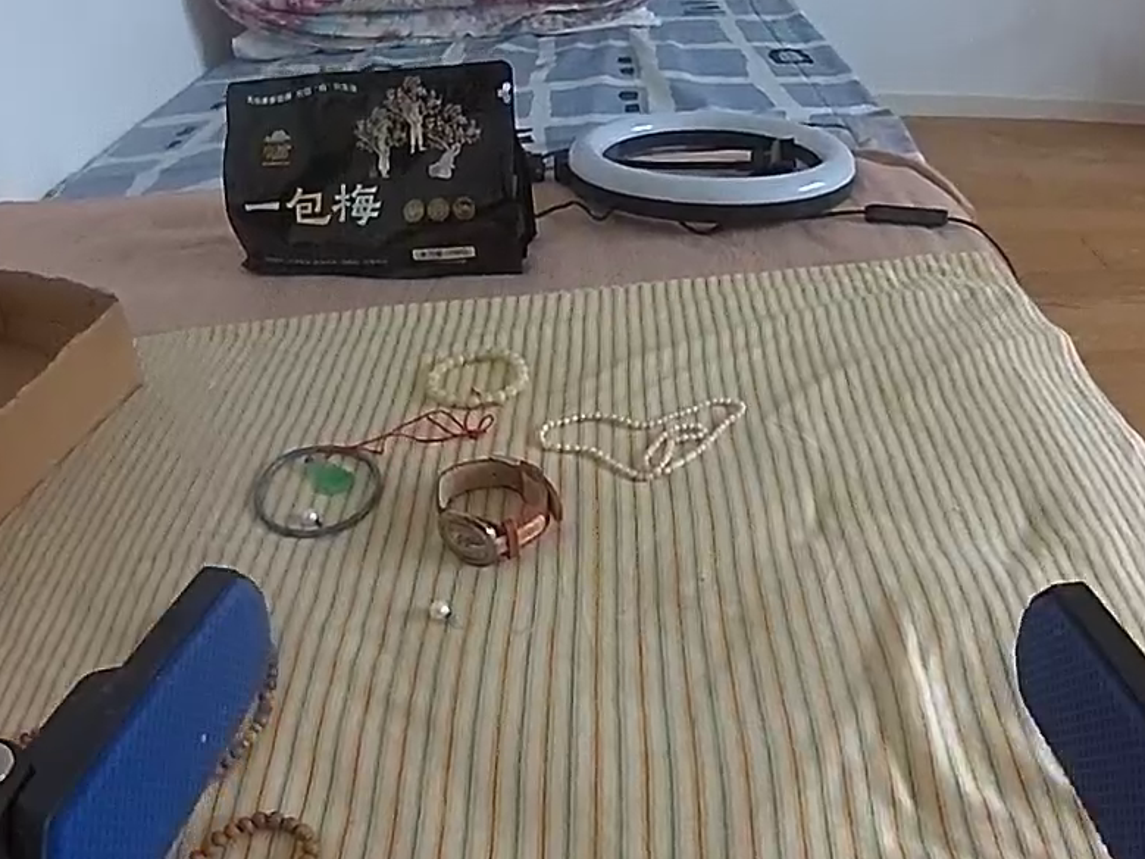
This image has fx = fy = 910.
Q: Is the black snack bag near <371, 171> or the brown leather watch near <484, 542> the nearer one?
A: Closer: the brown leather watch
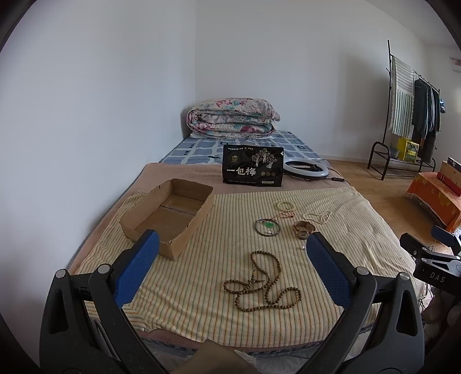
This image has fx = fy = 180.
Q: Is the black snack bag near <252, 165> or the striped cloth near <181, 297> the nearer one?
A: Closer: the striped cloth
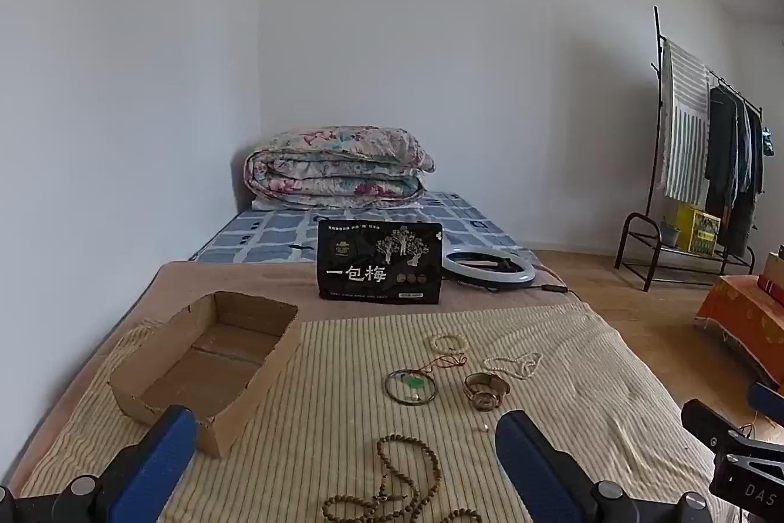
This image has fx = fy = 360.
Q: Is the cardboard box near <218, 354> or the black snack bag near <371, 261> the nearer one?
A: Closer: the cardboard box
